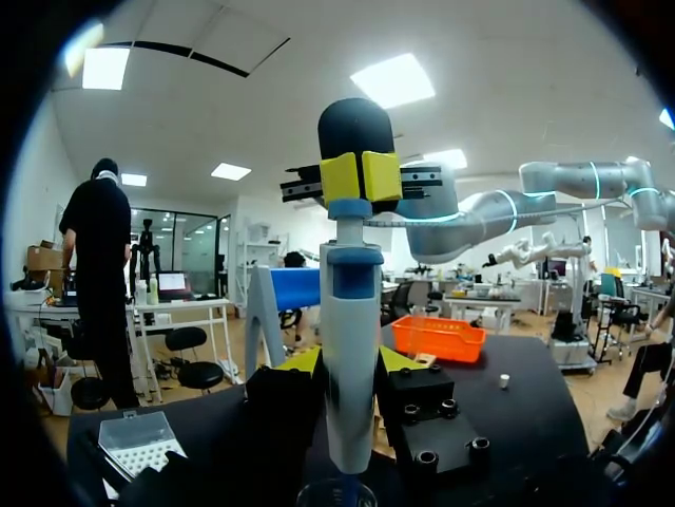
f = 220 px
Distance, point (238,201) to the pipette at pixel (352,348)? Use a full sentence.
Point (238,201) and the pipette at pixel (352,348) sit about 5.21 meters from each other.

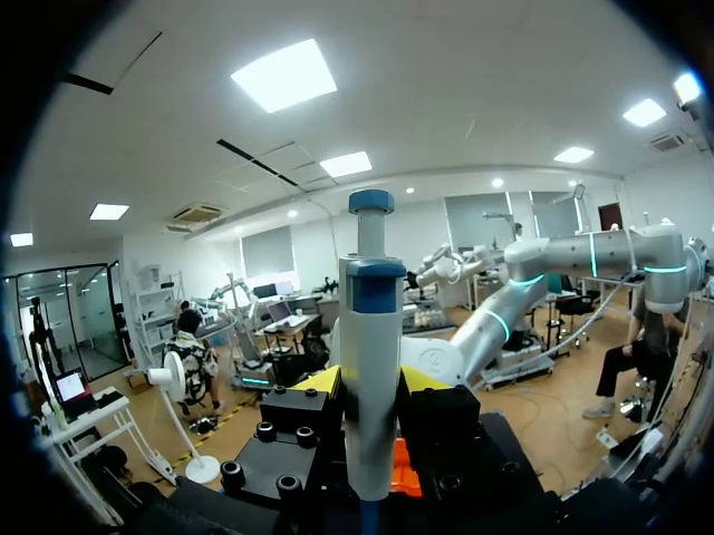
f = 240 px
Distance, point (543,223) to point (542,214)? Use a full sentence.
Point (543,223) and point (542,214) sit about 0.22 meters from each other.

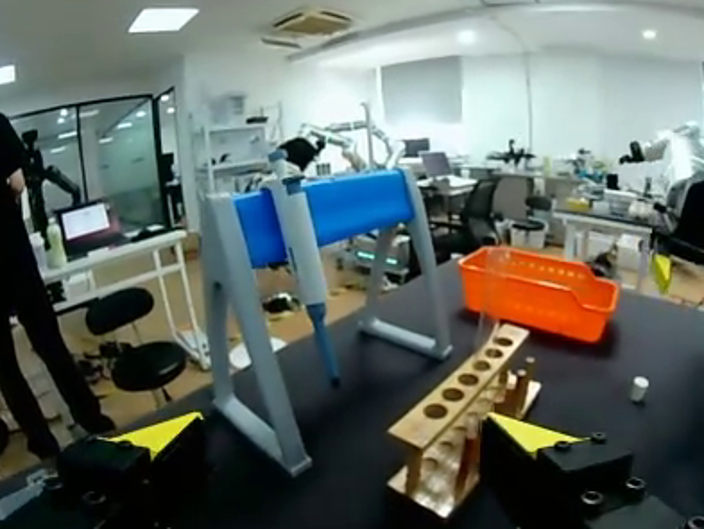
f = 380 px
Distance, point (430,126) to point (292,329)? Use a full sentence.
Point (430,126) and point (292,329) sit about 4.58 meters from each other.

